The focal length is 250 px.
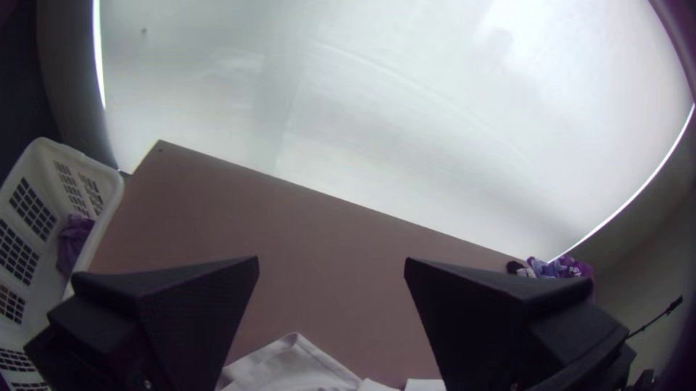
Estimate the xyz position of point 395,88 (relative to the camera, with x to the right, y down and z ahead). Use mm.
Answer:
(121, -207, 422)

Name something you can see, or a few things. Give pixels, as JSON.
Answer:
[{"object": "white basket", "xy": [109, 210]}, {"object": "dark cloth", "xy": [72, 243]}]

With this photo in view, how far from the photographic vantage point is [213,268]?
0.073 m

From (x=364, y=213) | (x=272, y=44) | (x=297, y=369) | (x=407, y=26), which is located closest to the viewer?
(x=297, y=369)

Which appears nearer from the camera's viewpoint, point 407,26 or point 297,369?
point 297,369

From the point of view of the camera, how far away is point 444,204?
2.070 feet

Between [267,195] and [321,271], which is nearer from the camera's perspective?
[321,271]

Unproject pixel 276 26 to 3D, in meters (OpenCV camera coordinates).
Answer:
(-0.094, -0.303, 0.353)

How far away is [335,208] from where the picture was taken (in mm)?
462

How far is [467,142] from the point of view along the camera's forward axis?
47.9 centimetres

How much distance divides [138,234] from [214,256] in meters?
0.133

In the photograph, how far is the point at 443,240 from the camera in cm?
51.3

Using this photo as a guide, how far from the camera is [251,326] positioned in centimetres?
29.6

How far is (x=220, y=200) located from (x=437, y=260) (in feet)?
1.416

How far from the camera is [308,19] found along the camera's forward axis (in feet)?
1.116

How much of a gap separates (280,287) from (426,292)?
294mm

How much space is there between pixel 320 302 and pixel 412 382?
0.208m

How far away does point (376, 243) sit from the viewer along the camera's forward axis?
1.473ft
